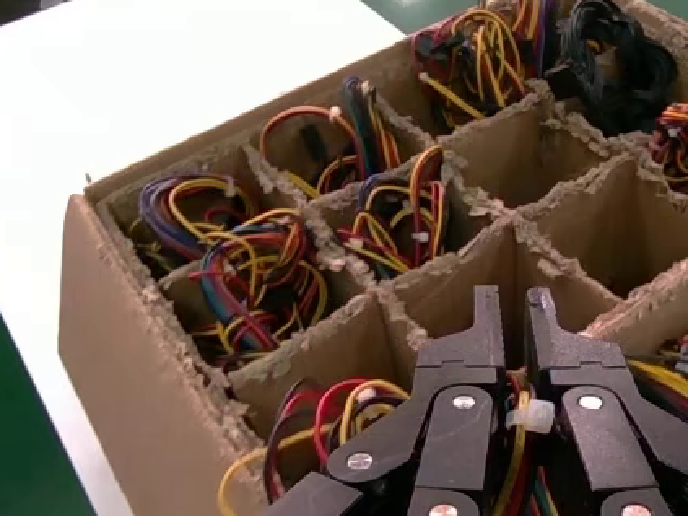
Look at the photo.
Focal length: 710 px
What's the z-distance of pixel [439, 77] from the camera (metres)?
Close to 0.496 m.
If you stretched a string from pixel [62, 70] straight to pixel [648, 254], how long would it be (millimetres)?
Roughly 865 mm in a straight line.
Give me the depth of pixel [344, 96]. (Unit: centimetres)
44.6 cm, roughly.
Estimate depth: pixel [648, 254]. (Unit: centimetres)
44.7 cm, roughly.
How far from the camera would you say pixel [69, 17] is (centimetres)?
It's roughly 114.4 cm from the lens.
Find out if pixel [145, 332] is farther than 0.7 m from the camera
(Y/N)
N.
